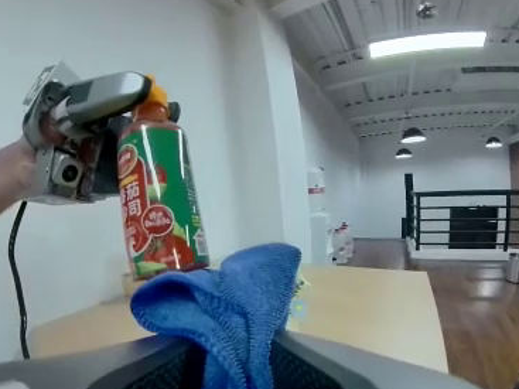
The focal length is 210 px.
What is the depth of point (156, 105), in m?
0.142
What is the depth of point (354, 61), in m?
2.474
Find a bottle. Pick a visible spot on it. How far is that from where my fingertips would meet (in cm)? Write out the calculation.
Where the fingertips would meet: pixel (224, 325), depth: about 10.7 cm
Bottle: pixel (157, 193), depth: about 11.7 cm
Ahead = object depth - fingertip depth = 11.7 - 10.7 = 1.0 cm
Right of the fingertips: about -3.9 cm
Down from the fingertips: about -7.1 cm
Distance = sqrt(ahead^2 + right^2 + down^2) = sqrt(1.0^2 + (-3.9)^2 + (-7.1)^2) = 8.2 cm
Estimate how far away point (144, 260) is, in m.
0.114
